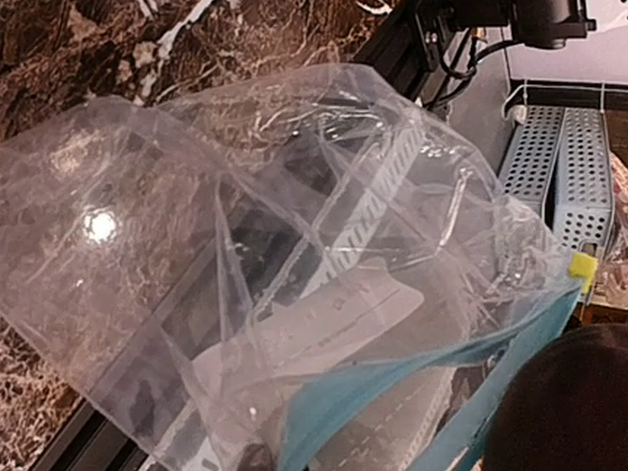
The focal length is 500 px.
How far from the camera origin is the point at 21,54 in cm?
15.4

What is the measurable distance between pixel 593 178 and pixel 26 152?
69.2 centimetres

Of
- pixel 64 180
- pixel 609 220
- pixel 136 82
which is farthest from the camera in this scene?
pixel 609 220

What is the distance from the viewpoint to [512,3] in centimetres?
40.9

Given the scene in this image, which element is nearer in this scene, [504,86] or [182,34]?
[182,34]

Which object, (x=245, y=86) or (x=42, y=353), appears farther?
(x=245, y=86)

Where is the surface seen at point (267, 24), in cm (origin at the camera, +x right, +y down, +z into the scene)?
(-2.5, -11.9, 26.4)

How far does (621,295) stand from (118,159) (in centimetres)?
78.2

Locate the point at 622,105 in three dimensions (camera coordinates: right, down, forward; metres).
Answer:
(0.473, -0.184, 0.644)

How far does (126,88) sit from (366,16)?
0.721ft

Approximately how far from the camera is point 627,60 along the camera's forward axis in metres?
0.608

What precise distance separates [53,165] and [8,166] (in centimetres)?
1.8

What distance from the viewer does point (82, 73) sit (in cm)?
17.8

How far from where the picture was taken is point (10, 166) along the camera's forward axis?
0.160 m

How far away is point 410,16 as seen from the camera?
403mm

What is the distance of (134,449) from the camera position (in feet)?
0.756

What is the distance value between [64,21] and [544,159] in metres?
0.686

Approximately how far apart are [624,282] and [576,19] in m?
0.474

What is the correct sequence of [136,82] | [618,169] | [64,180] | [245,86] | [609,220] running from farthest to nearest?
[618,169] → [609,220] → [245,86] → [136,82] → [64,180]

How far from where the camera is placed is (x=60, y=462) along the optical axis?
0.195 m

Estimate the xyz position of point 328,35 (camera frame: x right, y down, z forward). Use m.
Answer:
(0.011, -0.131, 0.313)

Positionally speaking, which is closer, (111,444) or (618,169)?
(111,444)

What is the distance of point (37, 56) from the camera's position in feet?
0.525
